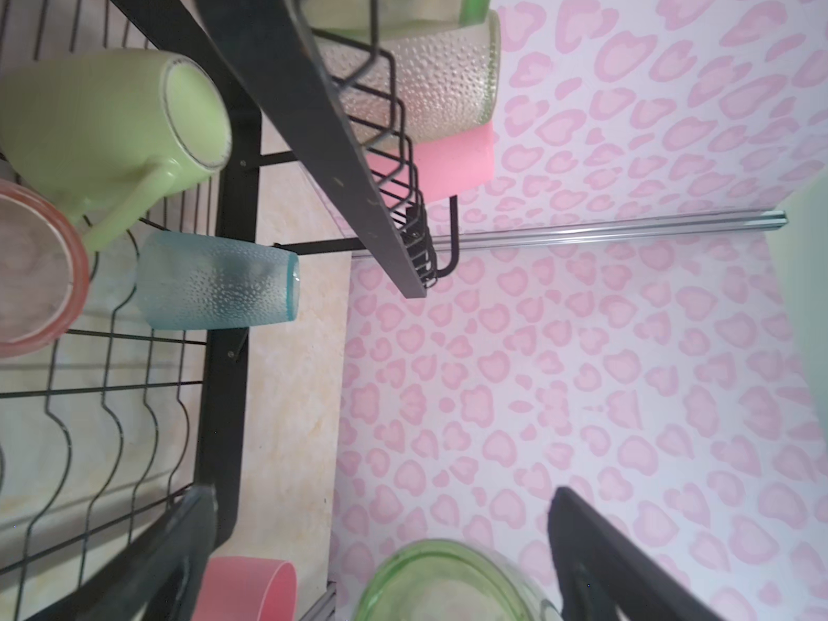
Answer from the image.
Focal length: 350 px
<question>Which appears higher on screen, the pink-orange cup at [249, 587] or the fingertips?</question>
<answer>The fingertips.</answer>
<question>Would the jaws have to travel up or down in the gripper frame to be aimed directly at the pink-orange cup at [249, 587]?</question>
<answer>down</answer>
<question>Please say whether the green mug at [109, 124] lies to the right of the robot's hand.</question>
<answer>No.</answer>
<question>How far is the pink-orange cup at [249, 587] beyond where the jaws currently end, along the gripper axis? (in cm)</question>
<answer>11.6</answer>
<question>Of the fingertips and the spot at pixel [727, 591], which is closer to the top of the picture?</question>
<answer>The fingertips.</answer>
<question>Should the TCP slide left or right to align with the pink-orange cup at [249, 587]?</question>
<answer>left</answer>
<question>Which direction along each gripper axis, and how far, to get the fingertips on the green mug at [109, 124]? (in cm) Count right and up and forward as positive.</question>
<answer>-13.9, 8.5, 14.7</answer>
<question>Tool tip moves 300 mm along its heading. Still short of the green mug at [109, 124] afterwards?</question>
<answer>No.</answer>
